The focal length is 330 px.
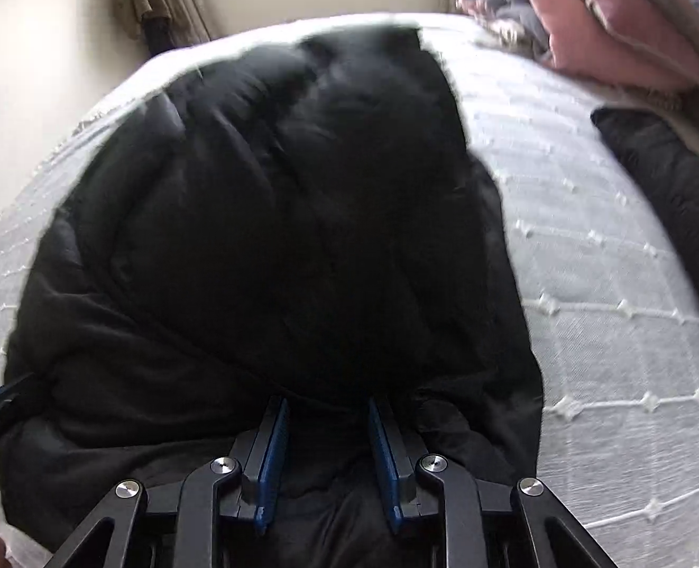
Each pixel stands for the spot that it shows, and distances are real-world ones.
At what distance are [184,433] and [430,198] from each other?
13.2 cm

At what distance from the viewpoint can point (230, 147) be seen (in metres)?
0.11

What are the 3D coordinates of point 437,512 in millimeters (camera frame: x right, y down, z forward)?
(23, 56, 64)

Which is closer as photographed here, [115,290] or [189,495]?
[189,495]

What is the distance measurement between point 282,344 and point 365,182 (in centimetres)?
6.6

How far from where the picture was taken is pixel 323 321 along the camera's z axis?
11.5cm

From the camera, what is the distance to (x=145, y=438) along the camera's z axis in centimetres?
10.3

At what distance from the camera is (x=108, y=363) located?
0.11 m

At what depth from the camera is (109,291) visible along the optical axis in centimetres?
11.4

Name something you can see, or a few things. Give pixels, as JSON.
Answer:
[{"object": "black sleeve", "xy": [689, 225]}, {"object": "jacket", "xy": [276, 225]}, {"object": "pink quilt", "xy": [610, 18]}]

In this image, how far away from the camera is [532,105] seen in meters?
0.36

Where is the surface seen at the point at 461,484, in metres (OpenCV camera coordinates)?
(0.030, 0.050, 0.069)

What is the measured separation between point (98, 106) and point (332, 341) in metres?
1.24

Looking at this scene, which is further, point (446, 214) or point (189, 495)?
point (446, 214)

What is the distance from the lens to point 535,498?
6.1 cm

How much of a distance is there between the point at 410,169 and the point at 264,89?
2.77 inches

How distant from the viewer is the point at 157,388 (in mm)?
109

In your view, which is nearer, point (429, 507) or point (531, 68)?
point (429, 507)
